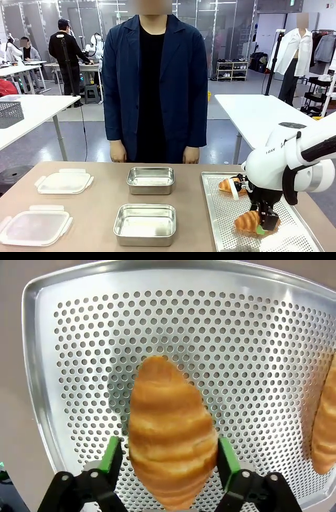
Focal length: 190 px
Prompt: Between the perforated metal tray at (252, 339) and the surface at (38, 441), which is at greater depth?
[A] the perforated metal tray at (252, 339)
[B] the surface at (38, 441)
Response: B

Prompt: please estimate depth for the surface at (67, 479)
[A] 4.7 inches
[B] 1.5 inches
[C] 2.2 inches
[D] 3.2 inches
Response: D

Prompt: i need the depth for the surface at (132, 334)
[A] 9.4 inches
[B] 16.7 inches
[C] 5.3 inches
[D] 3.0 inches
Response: C

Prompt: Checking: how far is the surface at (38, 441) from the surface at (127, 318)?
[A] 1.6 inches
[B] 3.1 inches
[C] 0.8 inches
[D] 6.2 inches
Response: D

